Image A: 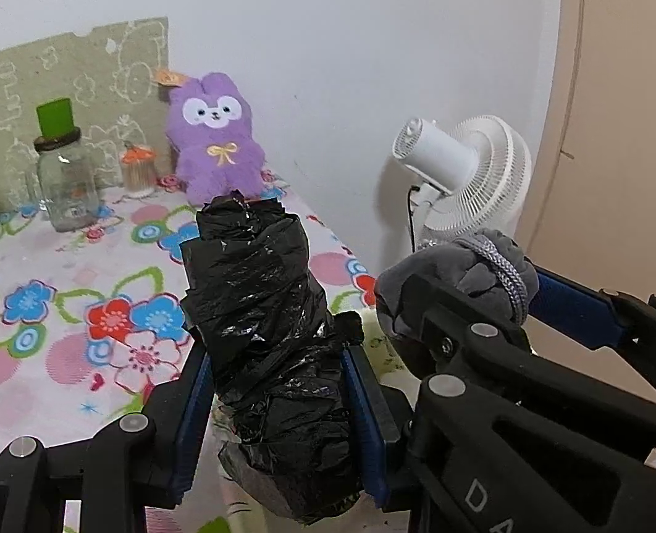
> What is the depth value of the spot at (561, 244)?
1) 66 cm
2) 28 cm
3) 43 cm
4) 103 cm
4
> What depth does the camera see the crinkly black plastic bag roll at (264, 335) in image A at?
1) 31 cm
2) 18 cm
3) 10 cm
3
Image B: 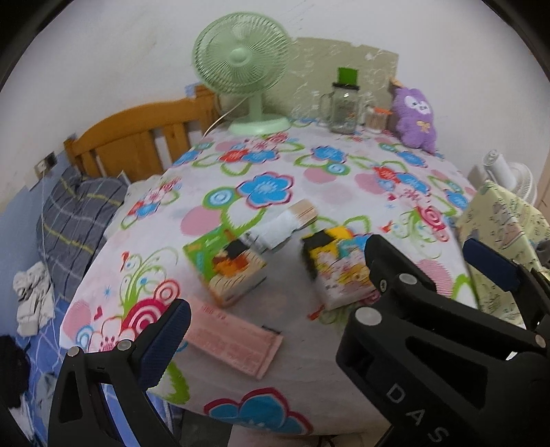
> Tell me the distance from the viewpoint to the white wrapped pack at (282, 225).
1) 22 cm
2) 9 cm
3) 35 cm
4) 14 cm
1
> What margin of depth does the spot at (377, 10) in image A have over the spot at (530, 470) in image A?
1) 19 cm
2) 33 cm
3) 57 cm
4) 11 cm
3
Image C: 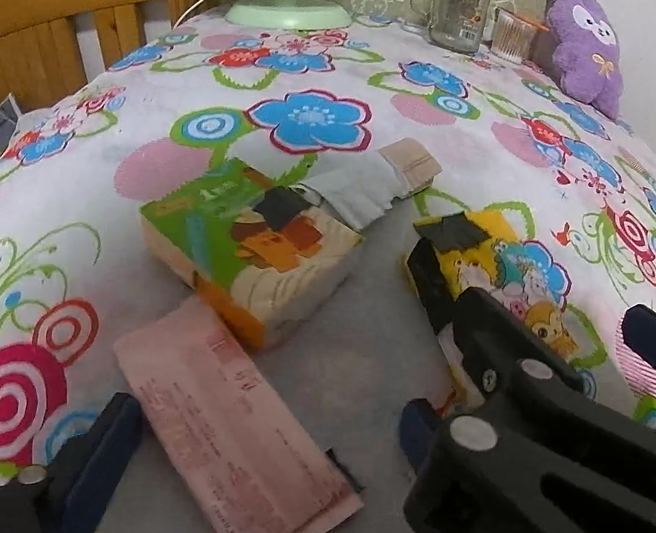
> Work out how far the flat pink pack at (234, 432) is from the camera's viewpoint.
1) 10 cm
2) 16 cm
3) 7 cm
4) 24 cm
1
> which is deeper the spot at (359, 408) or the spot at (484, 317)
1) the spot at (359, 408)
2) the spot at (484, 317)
1
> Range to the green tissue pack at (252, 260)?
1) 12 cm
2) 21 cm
1
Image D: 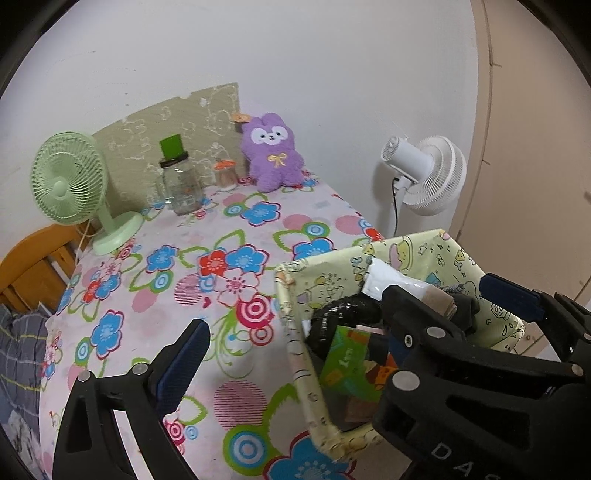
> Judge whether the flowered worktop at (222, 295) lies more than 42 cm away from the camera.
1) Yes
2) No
2
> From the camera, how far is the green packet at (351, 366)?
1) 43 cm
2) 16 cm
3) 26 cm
2
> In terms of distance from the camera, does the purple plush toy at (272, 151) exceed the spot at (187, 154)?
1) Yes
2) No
1
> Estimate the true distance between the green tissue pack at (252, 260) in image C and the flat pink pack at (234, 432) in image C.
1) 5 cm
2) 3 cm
1
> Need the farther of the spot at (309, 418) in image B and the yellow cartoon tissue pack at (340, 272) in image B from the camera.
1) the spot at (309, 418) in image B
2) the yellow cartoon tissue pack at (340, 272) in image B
2
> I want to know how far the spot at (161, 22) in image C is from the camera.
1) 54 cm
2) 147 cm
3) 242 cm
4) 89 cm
1
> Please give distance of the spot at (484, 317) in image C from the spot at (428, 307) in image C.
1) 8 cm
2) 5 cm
2
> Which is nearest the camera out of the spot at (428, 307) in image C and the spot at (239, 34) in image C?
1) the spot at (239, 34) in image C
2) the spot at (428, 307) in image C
2
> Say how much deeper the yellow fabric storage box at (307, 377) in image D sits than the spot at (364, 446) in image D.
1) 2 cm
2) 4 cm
2
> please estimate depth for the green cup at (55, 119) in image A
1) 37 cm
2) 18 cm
1
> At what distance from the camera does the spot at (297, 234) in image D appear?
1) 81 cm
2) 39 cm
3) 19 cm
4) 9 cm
2
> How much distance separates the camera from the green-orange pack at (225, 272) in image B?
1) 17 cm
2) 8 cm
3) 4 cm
1
